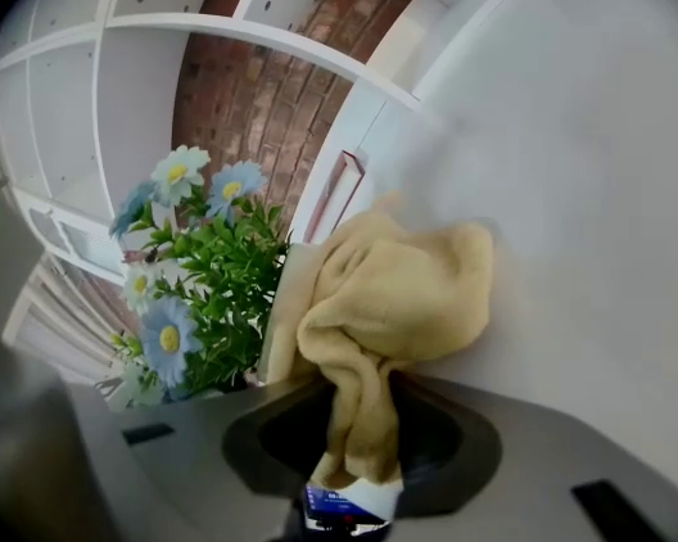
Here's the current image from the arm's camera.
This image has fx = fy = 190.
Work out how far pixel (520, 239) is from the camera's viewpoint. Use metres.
About 0.068 metres.
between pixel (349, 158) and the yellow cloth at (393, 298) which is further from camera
Pixel (349, 158), I'd say.
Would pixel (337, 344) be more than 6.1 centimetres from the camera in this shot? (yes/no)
Yes.
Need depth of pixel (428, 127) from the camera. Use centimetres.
About 16.6 centimetres from the camera.
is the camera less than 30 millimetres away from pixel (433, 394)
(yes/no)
No.
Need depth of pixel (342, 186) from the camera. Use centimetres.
Looks like 32.4 centimetres.
